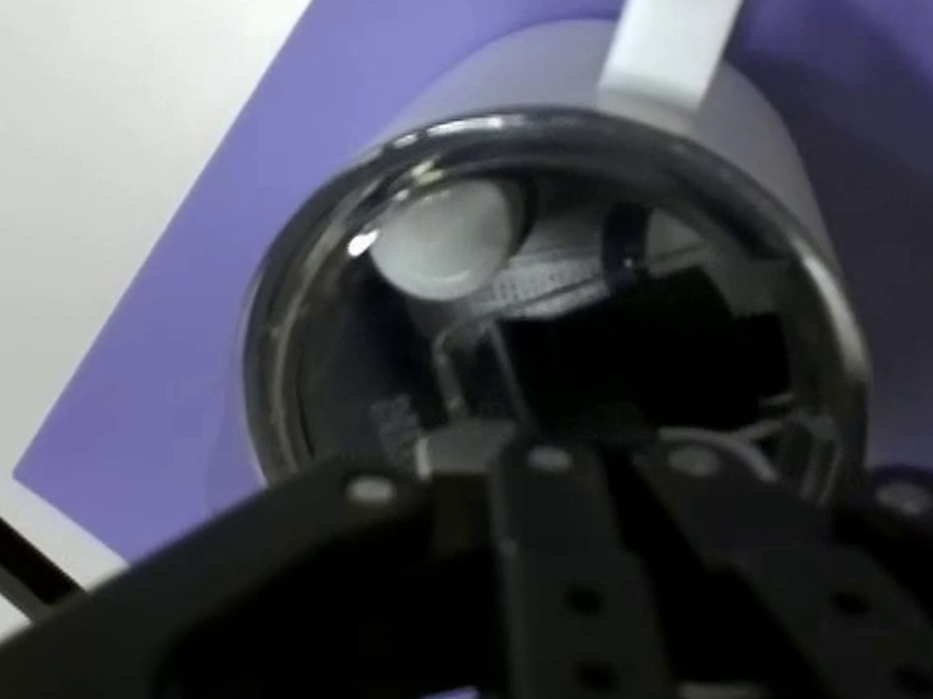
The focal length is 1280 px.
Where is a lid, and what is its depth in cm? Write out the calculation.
Pixel: (543, 275)
Edges: (254, 288), (847, 309)
Span in the image = √((847 − 254)² + (309 − 288)²) = 593 px
Physical span ≈ 7.9 cm
Distance = focal length × physical span ÷ span in the image = 1280 × 7.9 ÷ 593 = 17.1 cm
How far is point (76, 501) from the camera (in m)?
0.324
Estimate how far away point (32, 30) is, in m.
0.289
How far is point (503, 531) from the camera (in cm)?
11.1
